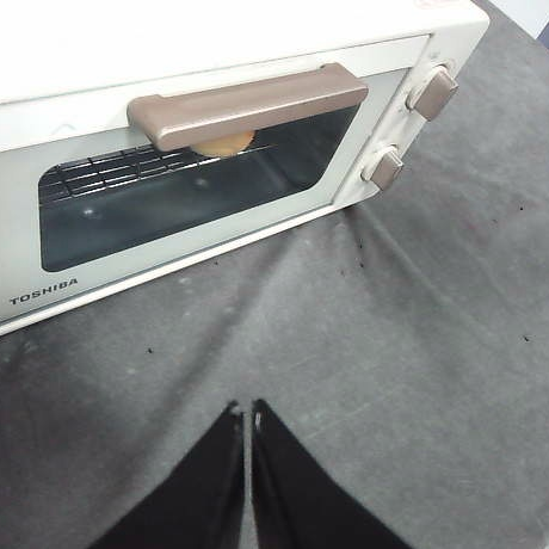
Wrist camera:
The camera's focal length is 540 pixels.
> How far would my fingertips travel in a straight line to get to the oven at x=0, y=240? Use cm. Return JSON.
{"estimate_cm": 19.6}
